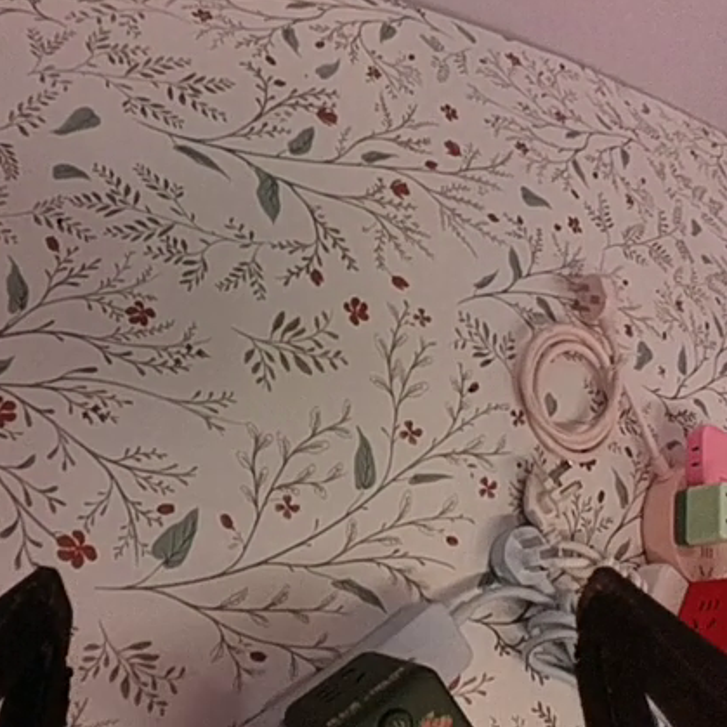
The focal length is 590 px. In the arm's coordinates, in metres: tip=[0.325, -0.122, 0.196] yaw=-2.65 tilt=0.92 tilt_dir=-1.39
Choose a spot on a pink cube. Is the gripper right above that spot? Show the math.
Pink cube: pixel (715, 455)
Where the gripper would land: (169, 571)
Error right in the picture ≈ 0.379 m
Error up in the picture ≈ 0.062 m
Picture right, in the arm's axes = (cos(yaw), sin(yaw)) = (cos(-2.65), sin(-2.65)) = (-0.882, -0.472)
Picture up, in the arm's axes = (-sin(yaw), cos(yaw)) = (0.472, -0.882)
Move = error right × picture right + error up × picture up = 0.379 × (-0.882, -0.472) + 0.062 × (0.472, -0.882) = (-0.305, -0.234) m
Target = tip + move = (0.325, -0.122) + (-0.305, -0.234) = (0.020, -0.356) m
Length of the move = √((-0.305)² + (-0.234)²) = 0.384 m
Lined up (within 0.02 m)? 0.384 ≥ 0.02, so no
